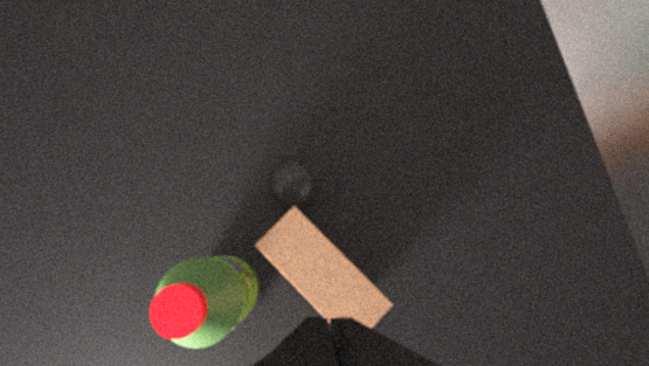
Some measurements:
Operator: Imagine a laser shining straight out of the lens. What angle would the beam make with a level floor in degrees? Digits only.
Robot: 81
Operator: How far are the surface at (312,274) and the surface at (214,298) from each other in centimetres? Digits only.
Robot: 6
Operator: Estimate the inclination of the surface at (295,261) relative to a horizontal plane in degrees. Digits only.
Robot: 0
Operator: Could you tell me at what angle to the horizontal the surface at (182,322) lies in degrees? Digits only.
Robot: 0
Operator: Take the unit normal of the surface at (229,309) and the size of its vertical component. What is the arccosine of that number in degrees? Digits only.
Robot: 60
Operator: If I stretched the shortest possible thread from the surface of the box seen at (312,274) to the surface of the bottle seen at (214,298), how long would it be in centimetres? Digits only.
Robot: 3
